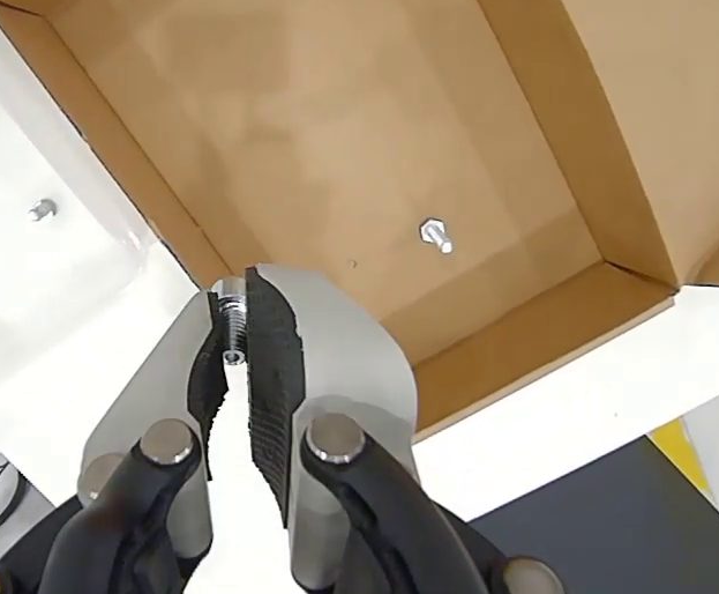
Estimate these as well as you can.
Input: Tell me the distance between the camera and the spot at pixel (30, 216). Answer in a sentence.
Output: The depth is 323 mm.
Input: Can you tell how far the spot at pixel (609, 130) is from the camera? Tell me briefly.
Output: Looks like 281 mm.
Input: Which is farther from the spot the photo was taken from, the spot at pixel (585, 270) or the spot at pixel (684, 118)? Answer in a sentence.
Output: The spot at pixel (585, 270), it's more distant.
Input: From where the camera is, is the spot at pixel (284, 351) the more distant one compared to the spot at pixel (547, 326)?
Output: no
Input: What is the distance between the camera and the spot at pixel (701, 46)? Tell me briefly.
Output: Estimated at 294 mm.
